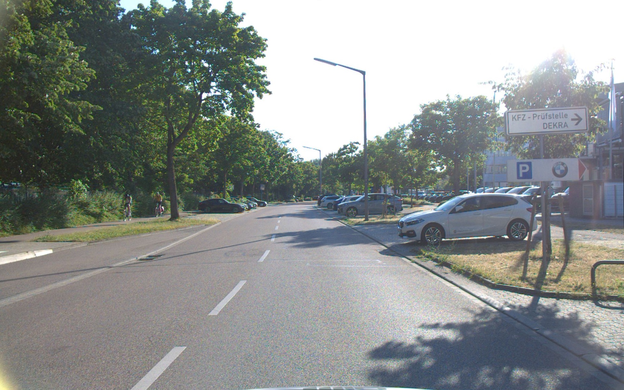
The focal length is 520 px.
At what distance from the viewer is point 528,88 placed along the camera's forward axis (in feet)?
37.2

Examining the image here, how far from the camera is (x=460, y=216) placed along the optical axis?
1612 centimetres

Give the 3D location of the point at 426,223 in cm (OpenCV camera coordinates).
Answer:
(336, 92, 1605)

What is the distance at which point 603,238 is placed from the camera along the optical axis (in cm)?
1546

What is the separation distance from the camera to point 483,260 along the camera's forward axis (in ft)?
39.0

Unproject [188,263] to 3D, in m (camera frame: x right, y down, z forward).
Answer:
(-3.32, 1.76, 13.58)

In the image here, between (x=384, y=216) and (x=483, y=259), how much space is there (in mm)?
20346

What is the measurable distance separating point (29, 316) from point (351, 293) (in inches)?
189

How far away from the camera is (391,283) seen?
9.59 metres

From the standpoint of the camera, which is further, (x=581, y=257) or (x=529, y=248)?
(x=529, y=248)

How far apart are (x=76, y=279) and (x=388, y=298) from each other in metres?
6.92

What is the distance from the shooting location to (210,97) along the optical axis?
1222 inches

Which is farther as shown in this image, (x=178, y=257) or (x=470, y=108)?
(x=470, y=108)

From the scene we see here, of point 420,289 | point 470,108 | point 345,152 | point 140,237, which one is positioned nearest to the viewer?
point 420,289

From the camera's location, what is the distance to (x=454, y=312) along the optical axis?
279 inches

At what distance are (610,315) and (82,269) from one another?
36.9 ft

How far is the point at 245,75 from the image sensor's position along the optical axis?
30298 mm

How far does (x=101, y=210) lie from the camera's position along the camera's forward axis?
33429 millimetres

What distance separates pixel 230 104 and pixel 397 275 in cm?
2304

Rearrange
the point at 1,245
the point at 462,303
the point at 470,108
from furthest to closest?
the point at 470,108
the point at 1,245
the point at 462,303

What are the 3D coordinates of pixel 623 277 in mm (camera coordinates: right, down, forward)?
(5288, 1410, 9060)

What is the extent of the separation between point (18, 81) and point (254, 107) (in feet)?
65.6

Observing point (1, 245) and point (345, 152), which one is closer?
point (1, 245)
